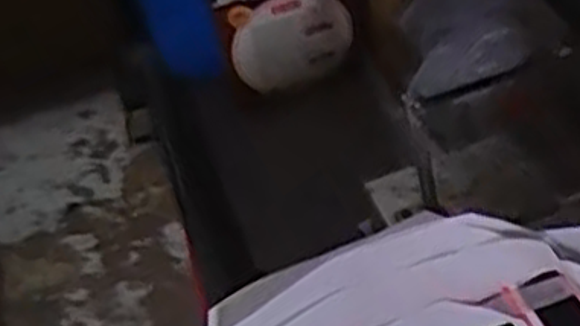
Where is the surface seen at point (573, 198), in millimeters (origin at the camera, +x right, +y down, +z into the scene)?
(176, 22, 603)

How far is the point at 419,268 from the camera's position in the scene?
0.538 meters

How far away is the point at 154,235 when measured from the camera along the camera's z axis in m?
1.913

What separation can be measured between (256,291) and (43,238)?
154.7 cm

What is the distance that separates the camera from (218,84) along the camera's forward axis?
0.907 meters

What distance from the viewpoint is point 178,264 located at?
185.3 centimetres

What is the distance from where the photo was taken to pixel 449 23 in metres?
0.742

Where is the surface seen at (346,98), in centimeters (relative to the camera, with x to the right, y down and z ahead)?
(5.2, -5.9, 89.9)

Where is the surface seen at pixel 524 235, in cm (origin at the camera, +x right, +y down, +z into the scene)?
(12.5, 3.8, 51.6)

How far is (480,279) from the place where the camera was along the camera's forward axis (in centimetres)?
54.0

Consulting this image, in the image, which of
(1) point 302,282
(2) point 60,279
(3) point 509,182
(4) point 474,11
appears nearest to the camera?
(1) point 302,282

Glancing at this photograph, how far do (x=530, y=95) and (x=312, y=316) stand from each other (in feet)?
0.778

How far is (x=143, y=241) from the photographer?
75.38 inches

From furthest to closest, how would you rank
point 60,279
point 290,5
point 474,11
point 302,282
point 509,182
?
point 60,279
point 290,5
point 474,11
point 509,182
point 302,282

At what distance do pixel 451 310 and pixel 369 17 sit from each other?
371mm

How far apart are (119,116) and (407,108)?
5.642ft

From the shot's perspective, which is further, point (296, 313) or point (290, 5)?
point (290, 5)

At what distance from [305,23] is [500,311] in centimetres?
37.9

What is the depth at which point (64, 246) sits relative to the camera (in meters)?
1.950

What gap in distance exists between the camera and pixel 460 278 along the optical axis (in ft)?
1.771

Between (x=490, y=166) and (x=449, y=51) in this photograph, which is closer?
(x=490, y=166)

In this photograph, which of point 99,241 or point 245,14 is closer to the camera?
point 245,14

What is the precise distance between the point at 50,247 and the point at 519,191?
58.50 inches
